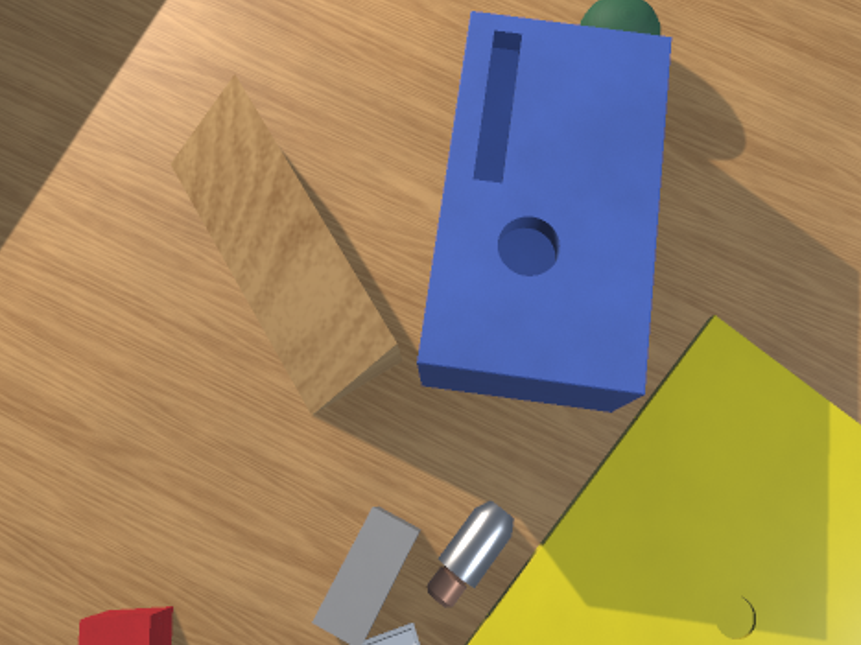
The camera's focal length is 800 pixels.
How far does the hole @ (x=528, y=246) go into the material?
1.5 cm
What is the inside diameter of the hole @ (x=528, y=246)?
2.6 cm
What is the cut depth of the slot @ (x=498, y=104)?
1.4 cm
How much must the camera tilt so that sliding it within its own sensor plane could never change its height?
12 deg
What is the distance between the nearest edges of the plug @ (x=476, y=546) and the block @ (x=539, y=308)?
4.8 cm
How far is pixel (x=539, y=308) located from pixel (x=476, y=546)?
10.9 cm
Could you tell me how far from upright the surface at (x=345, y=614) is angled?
90 deg
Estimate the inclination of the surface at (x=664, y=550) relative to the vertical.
90 deg
